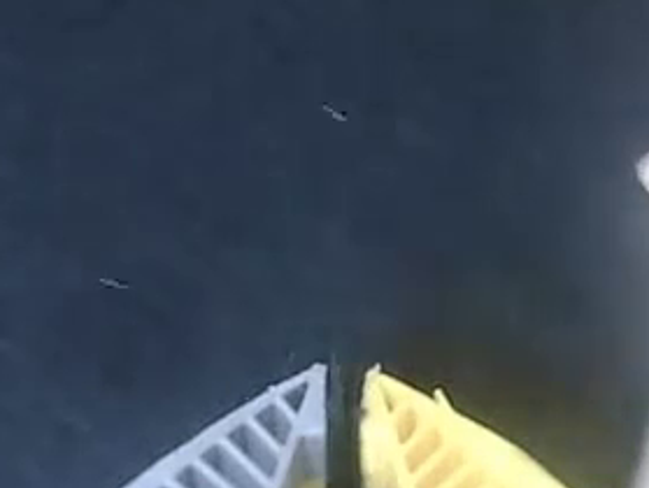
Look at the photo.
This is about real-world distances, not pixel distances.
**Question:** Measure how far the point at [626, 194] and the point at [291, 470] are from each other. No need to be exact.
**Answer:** 66 millimeters

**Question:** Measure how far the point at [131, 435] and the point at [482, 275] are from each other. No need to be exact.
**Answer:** 55 millimeters

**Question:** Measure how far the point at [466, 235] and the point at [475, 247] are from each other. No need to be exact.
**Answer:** 2 millimeters

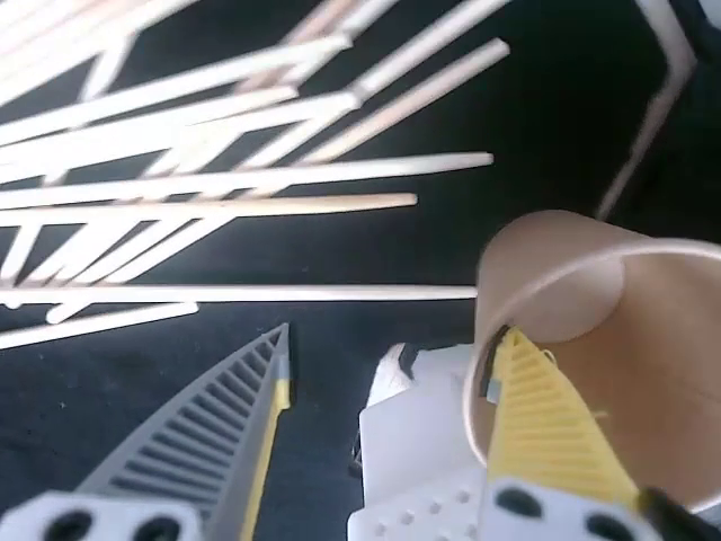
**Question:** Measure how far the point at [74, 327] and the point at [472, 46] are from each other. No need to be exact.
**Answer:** 189 millimeters

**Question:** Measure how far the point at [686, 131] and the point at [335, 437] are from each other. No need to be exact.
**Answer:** 188 millimeters

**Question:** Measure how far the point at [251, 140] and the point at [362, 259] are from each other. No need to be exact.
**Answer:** 61 millimeters

